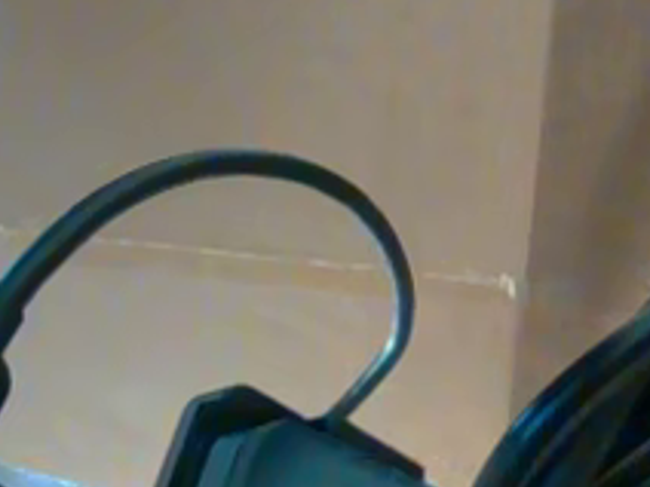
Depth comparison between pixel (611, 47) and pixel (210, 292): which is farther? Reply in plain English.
Pixel (210, 292).
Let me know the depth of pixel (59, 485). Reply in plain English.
The depth is 6.2 inches.
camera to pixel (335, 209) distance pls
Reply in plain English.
Depth: 37.8 inches.
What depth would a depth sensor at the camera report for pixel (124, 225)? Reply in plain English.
Close to 37.3 inches.
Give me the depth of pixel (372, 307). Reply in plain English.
It's about 37.9 inches away.
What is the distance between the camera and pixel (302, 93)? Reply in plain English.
The camera is 37.6 inches from pixel (302, 93).
